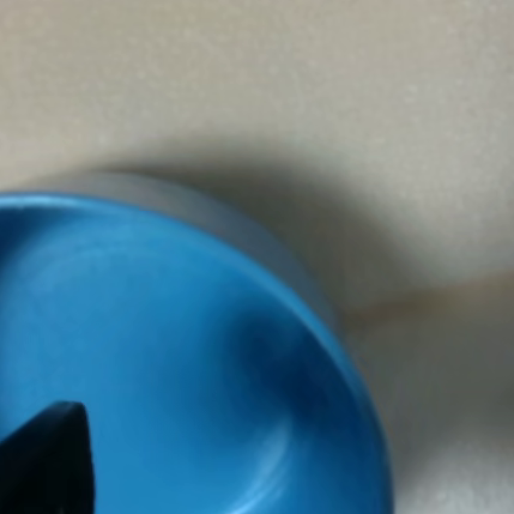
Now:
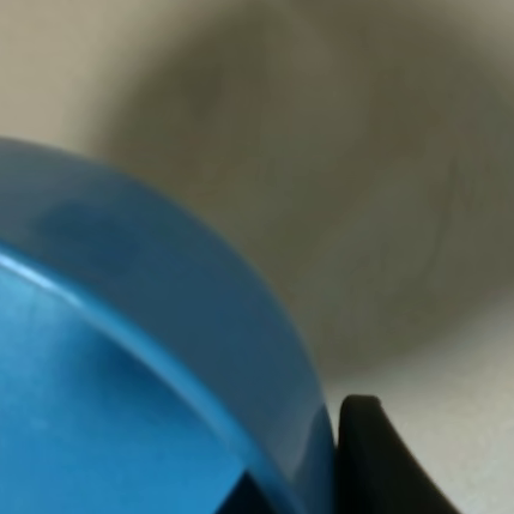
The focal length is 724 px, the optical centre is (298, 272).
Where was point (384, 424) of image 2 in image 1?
on the gripper
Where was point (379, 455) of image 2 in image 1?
on the gripper
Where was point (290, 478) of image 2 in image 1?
on the gripper
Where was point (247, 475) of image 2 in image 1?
on the gripper
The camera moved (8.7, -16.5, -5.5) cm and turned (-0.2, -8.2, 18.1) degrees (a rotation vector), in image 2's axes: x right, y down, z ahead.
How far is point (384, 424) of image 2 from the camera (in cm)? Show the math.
In image 1: it moves with the camera, so can't triangulate
Estimated depth ≈ 10.8 cm
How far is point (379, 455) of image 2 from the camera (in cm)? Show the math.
In image 1: it moves with the camera, so can't triangulate
Estimated depth ≈ 9.8 cm
